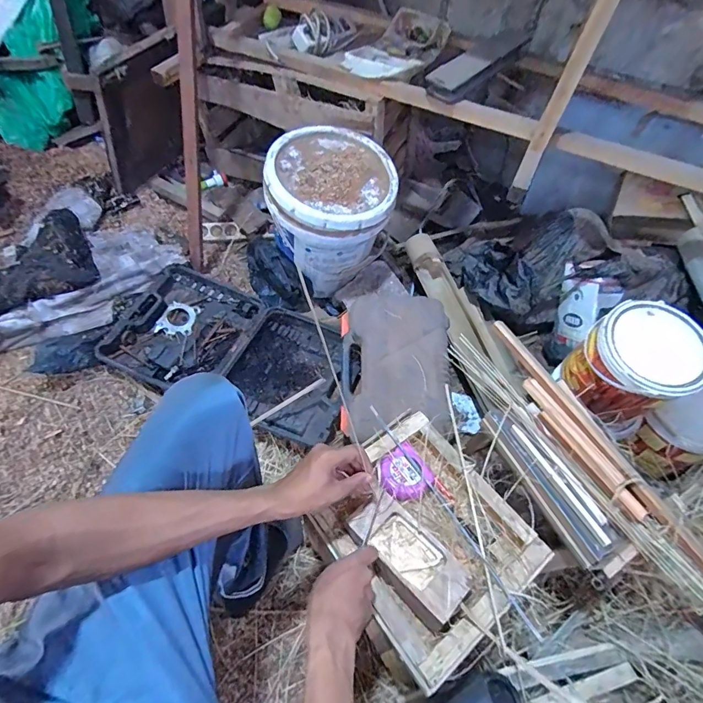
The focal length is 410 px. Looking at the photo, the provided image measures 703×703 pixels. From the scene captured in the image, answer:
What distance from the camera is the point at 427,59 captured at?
106.3cm

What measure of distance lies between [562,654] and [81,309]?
47.99 inches

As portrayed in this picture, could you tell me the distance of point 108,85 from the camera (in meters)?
1.020

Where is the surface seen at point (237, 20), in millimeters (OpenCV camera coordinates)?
(-341, -988, 1225)

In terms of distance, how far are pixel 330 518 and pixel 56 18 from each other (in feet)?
5.819

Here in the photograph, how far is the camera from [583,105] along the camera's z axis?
117.9 centimetres

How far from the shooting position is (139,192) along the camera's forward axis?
4.125 ft

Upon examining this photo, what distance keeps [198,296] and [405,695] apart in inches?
37.96

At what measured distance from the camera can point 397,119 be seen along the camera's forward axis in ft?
3.778

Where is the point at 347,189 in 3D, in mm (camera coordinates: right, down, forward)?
(-9, -370, 938)

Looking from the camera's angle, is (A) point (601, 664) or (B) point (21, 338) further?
(B) point (21, 338)

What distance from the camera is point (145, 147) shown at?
119.0 cm

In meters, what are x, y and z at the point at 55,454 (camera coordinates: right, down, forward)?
(-0.617, 0.216, 0.858)

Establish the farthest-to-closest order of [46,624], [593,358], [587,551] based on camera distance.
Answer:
[593,358] → [587,551] → [46,624]

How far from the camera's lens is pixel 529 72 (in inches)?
50.34

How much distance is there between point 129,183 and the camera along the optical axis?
1.245m

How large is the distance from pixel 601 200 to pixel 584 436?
1.125 m

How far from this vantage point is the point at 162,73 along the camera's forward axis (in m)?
0.956

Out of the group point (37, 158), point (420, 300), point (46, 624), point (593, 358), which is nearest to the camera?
point (46, 624)

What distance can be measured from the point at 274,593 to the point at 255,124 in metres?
1.447

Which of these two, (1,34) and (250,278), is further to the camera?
(1,34)

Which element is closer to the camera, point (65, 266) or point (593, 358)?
point (593, 358)

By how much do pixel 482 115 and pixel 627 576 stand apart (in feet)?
3.240
